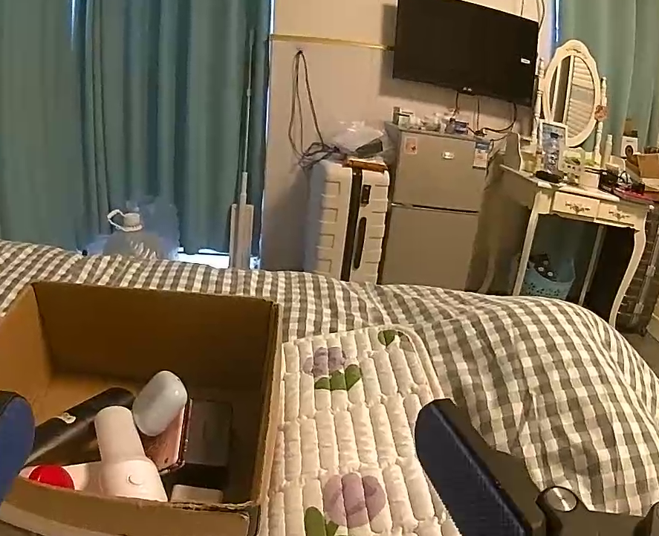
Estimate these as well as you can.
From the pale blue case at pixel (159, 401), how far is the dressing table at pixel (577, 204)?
195.4 cm
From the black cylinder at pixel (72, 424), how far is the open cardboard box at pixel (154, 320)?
11.4 cm
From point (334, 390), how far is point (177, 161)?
197.7 cm
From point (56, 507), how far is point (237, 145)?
208.0 cm
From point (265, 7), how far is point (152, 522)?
213.8 cm
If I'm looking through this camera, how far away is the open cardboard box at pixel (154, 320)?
36.8 cm
